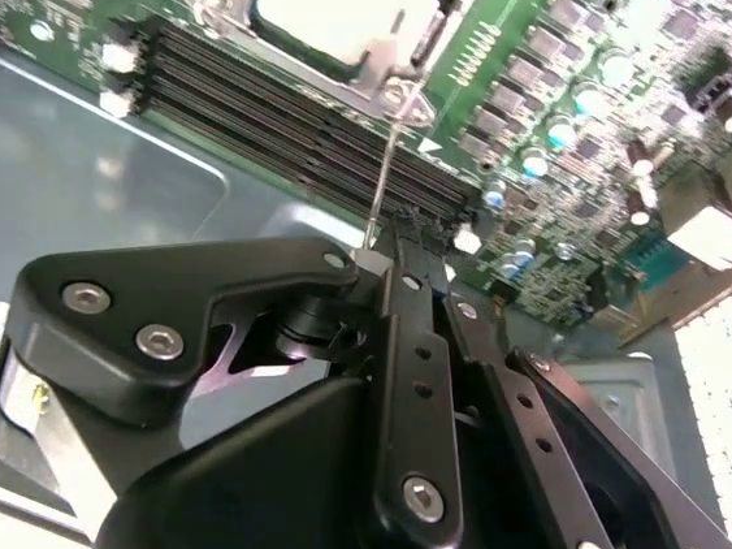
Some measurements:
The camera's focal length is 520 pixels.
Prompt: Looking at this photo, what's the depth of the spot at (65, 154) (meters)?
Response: 0.195 meters.

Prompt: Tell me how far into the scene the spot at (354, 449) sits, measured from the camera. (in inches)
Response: 2.9 inches.

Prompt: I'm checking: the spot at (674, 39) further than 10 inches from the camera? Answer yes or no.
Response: No.

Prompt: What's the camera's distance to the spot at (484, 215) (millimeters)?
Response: 197 millimeters.

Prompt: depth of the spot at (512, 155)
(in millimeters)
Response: 195 millimeters.

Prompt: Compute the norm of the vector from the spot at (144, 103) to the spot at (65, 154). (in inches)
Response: 1.4 inches.

